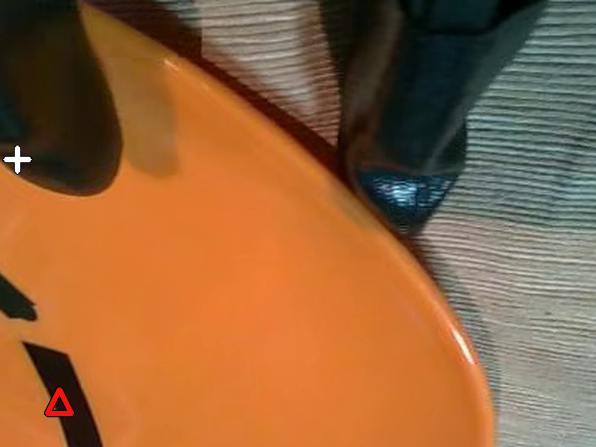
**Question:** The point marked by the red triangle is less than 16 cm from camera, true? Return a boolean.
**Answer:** false

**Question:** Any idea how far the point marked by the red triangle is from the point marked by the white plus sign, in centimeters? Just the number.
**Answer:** 15.2

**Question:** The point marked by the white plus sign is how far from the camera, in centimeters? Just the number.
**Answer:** 8.3

